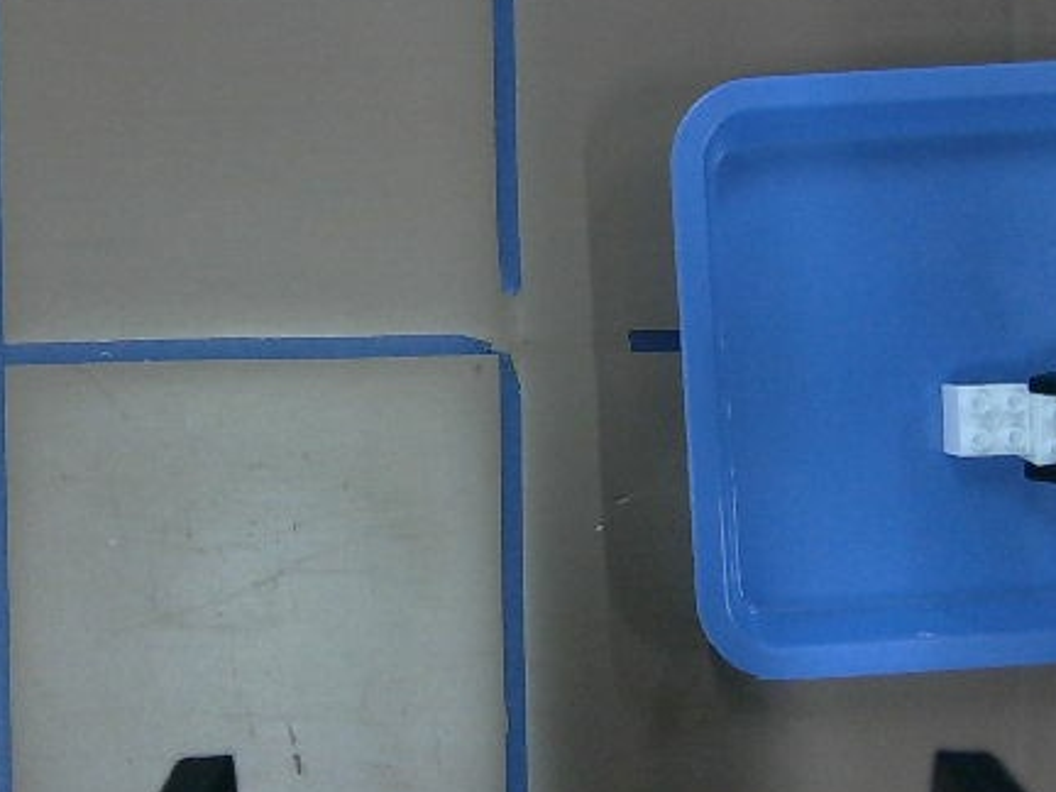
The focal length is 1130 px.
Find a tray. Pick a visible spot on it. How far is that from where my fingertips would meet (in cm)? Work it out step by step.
Where the fingertips would meet: pixel (590, 765), depth ≈ 16.0 cm
Tray: pixel (895, 233), depth ≈ 53.0 cm
Ahead = object depth − fingertip depth = 53.0 − 16.0 = 37.0 cm
Right of the fingertips ≈ 17.2 cm
Down from the fingertips ≈ -11.6 cm
Total distance = √(ahead² + right² + down²) = √(37.0² + 17.2² + (-11.6)²) = 42.4 cm
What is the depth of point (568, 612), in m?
0.530
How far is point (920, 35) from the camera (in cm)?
53.2
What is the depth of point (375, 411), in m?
0.529
